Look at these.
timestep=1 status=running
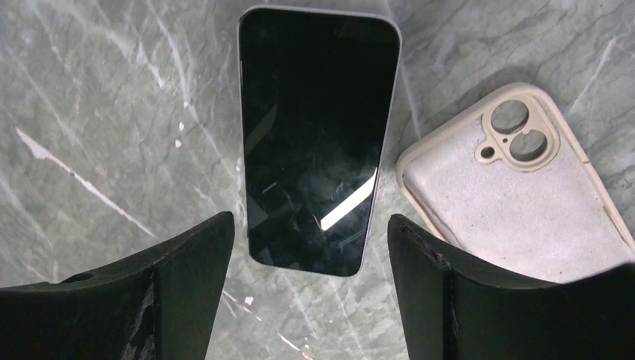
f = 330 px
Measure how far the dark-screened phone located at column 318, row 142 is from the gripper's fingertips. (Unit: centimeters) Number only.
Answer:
3.9
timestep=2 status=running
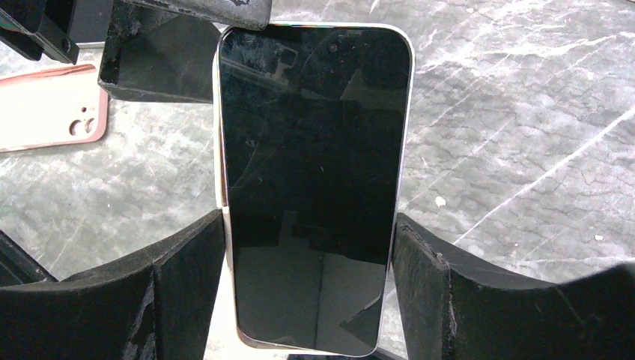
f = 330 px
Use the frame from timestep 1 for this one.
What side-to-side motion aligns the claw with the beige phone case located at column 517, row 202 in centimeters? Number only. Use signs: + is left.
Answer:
-10.8
